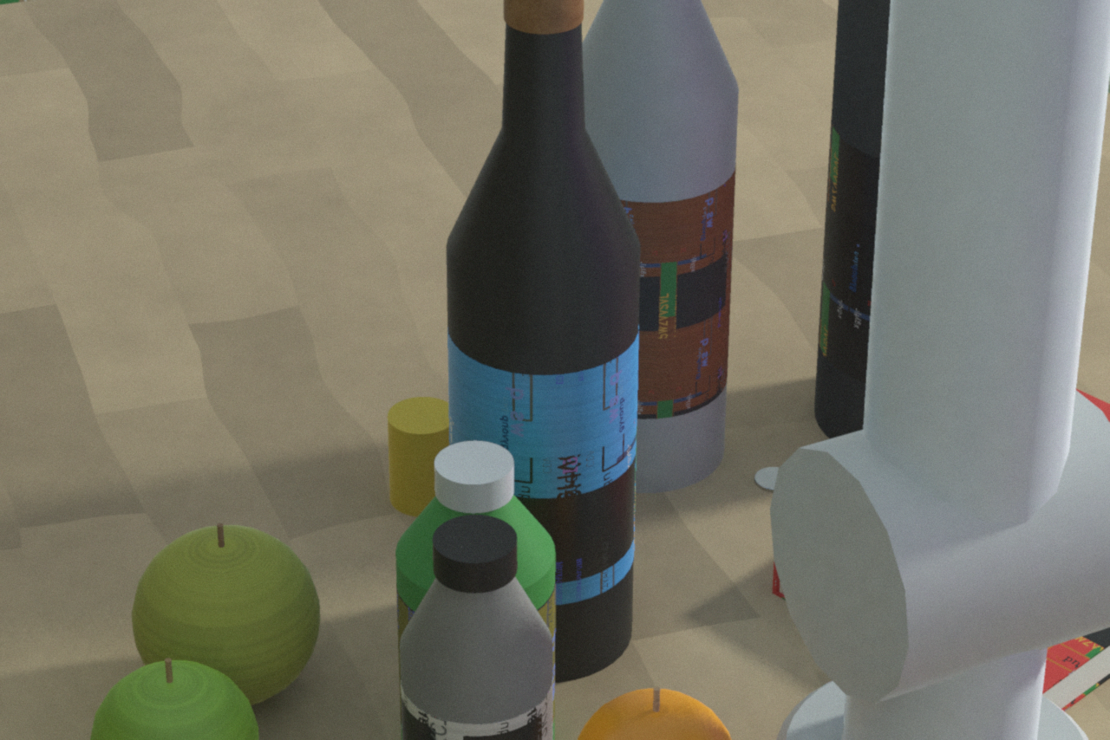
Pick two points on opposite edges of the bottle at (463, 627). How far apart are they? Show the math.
Real span ≈ 5.1 cm
Endpoints: (406, 627), (547, 627)
Apparent span = 547 − 406 = 141 px
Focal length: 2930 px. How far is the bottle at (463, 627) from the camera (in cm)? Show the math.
Depth = focal length × real span ÷ apparent span = 2930 × 5.1 ÷ 141 = 106.0 cm
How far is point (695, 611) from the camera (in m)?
1.255
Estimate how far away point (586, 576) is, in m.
1.189
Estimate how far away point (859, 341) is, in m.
1.329
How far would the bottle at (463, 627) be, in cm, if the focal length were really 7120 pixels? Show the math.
Depth = focal length × real span ÷ apparent span = 7120 × 5.1 ÷ 141 = 257.5 cm
